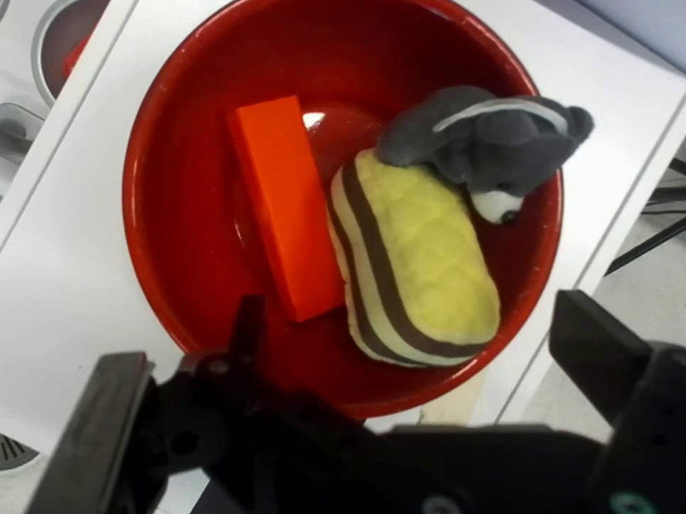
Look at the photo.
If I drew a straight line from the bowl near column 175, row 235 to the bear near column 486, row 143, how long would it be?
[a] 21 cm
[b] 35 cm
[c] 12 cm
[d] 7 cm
c
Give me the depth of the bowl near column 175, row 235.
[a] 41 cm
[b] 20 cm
b
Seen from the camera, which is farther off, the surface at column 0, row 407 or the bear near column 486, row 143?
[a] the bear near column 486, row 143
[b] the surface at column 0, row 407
b
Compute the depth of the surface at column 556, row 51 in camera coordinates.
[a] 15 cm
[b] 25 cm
b
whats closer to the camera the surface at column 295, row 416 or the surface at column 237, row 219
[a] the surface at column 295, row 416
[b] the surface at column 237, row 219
a
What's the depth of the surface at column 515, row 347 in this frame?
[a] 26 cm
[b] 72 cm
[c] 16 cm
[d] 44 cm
a
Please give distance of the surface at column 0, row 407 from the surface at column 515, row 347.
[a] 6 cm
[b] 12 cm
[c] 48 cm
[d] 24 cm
d
